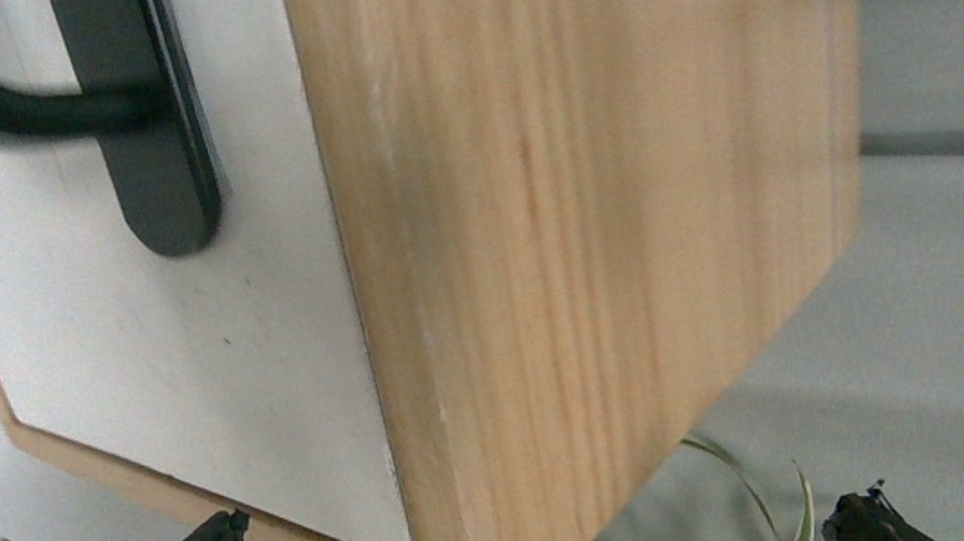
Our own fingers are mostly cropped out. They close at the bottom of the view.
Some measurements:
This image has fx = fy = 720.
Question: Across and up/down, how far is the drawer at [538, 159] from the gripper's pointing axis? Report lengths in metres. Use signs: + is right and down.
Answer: [0.006, -0.042]

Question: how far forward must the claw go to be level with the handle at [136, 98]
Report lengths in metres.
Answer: 0.031

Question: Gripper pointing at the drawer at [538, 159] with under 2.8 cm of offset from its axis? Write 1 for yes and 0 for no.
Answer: 0

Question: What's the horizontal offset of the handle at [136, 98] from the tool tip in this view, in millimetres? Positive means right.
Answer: -53

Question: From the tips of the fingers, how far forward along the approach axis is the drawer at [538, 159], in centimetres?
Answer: 3.3

